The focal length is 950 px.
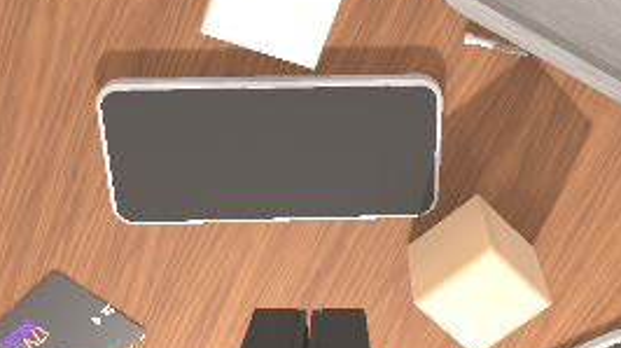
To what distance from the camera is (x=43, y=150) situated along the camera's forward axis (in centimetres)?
41.5

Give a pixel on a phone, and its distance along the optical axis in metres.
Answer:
(271,148), 0.404 metres

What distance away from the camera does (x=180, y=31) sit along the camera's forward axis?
385 millimetres

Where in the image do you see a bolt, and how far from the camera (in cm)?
[493, 45], 38.3 cm

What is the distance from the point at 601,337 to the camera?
0.466 meters

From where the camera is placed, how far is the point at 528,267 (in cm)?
41.3

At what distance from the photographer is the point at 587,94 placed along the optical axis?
0.398 meters

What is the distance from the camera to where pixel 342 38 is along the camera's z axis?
38.6cm

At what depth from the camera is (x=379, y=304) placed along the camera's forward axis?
0.459 metres

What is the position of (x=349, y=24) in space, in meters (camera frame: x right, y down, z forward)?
(0.016, -0.060, 0.383)

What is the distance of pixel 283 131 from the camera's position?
1.312 ft
